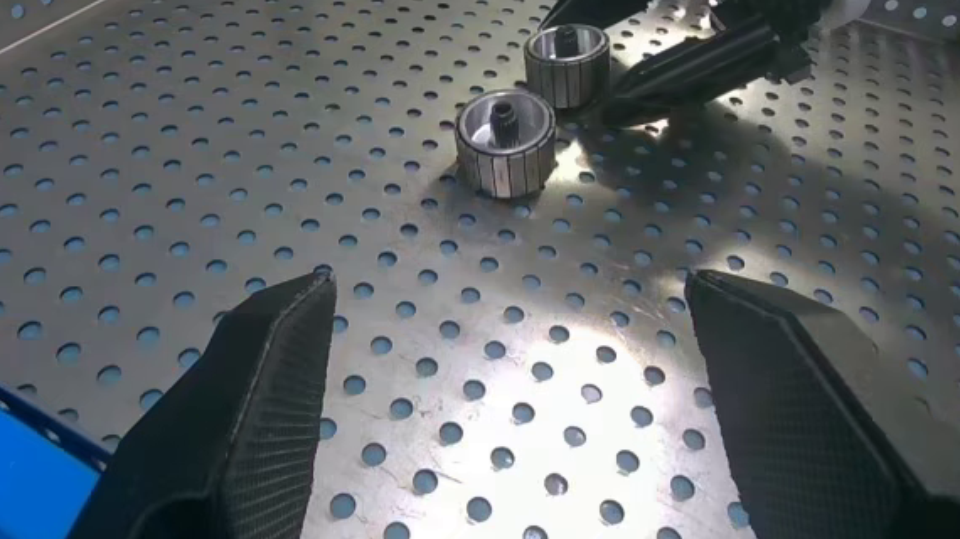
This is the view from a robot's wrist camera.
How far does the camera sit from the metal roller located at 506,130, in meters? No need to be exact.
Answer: 0.23 m
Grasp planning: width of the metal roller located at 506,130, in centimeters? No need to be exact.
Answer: 3 cm
